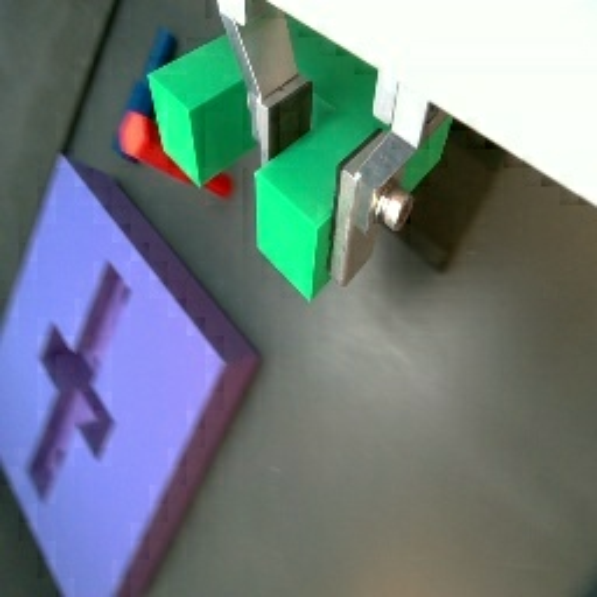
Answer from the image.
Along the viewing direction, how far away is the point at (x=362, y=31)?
Around 7.6 cm.
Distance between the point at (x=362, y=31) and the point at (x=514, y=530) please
Around 24.4 cm.
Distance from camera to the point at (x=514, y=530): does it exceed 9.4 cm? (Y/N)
Y.
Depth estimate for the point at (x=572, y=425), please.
Around 21.3 cm.
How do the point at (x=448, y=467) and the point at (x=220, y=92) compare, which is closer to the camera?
The point at (x=220, y=92).
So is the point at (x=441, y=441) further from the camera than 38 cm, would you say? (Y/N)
N.
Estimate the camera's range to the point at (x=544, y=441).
Around 21.9 cm.
